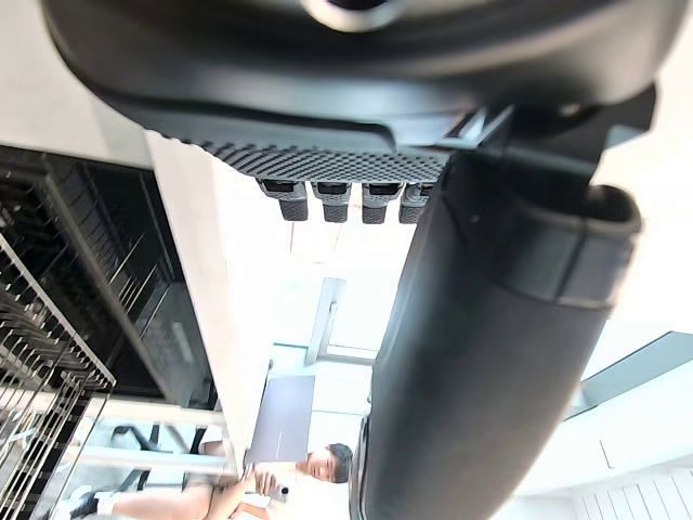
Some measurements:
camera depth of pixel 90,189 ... 27.8 centimeters
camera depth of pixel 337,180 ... 9.5 centimeters
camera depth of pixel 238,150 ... 6.6 centimeters
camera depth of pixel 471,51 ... 3.8 centimeters
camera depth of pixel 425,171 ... 8.1 centimeters
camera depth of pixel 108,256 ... 34.4 centimeters
